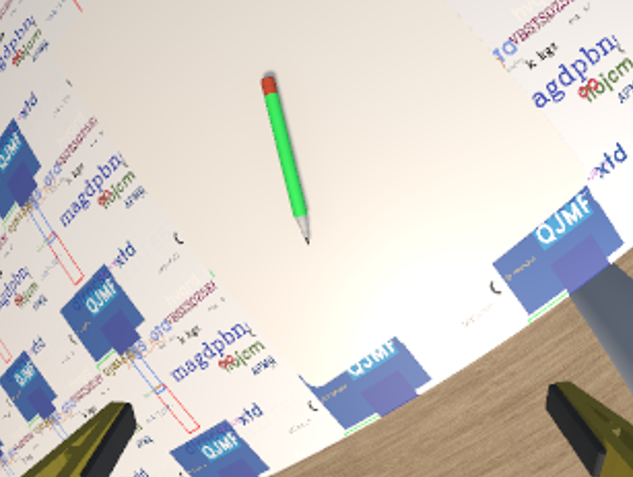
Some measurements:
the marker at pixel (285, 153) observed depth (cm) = 36.9
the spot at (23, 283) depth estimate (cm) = 48.6
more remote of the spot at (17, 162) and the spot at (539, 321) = spot at (539, 321)
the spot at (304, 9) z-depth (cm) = 35.2
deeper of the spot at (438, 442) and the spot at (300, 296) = spot at (438, 442)
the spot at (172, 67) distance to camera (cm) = 38.9
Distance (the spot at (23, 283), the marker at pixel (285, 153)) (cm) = 33.9
